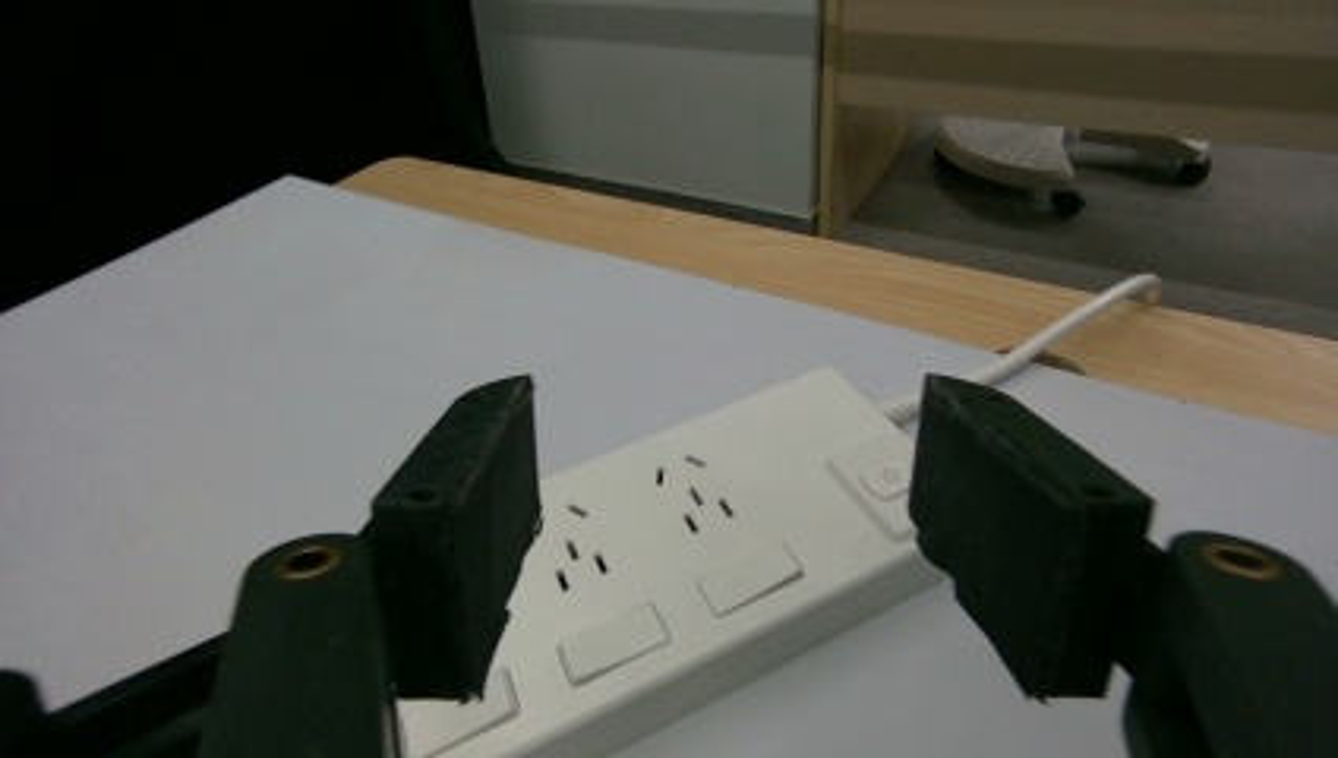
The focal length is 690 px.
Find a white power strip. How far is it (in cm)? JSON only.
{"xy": [721, 547], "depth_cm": 21.0}
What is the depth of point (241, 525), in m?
0.271
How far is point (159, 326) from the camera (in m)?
0.396
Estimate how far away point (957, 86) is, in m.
1.193
